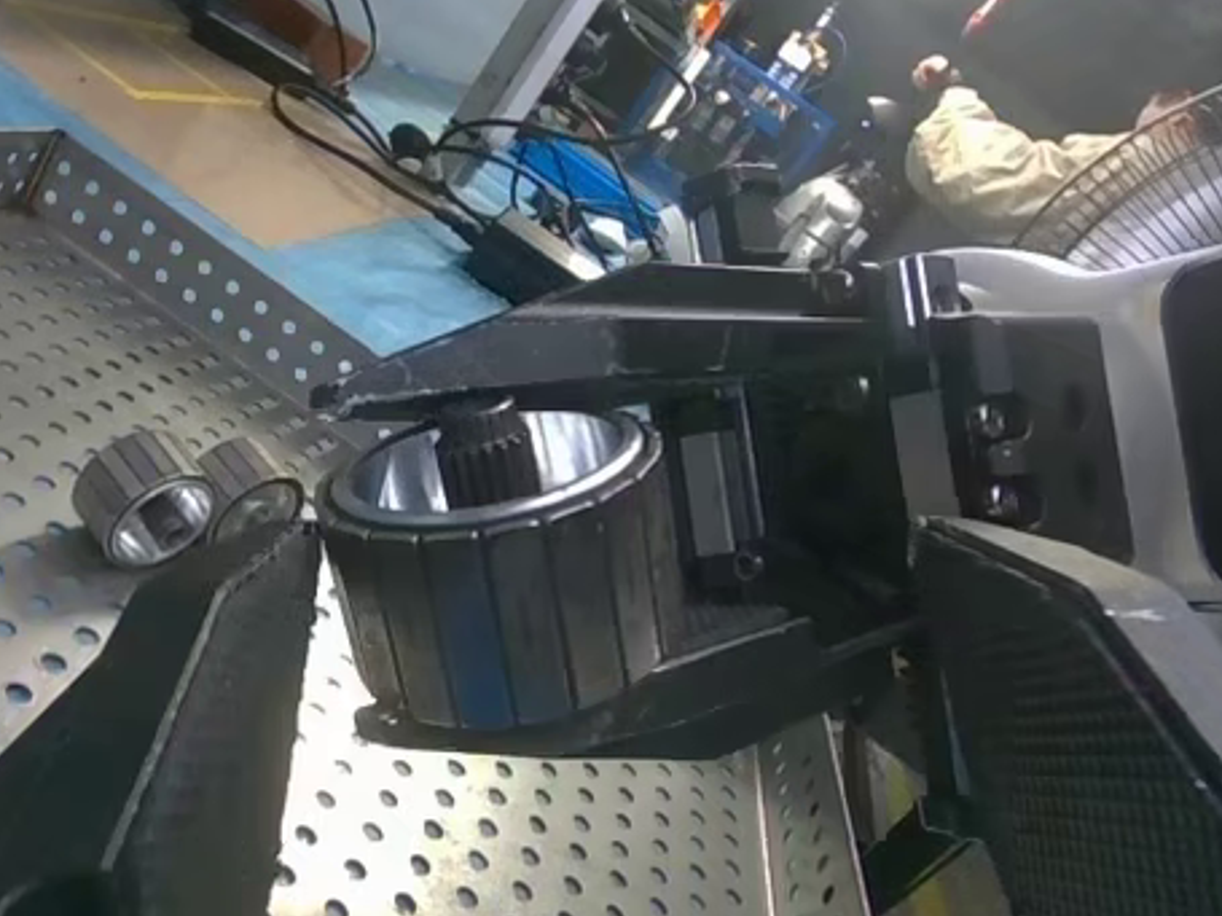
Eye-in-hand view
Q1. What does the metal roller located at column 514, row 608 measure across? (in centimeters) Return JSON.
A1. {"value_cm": 3.3}

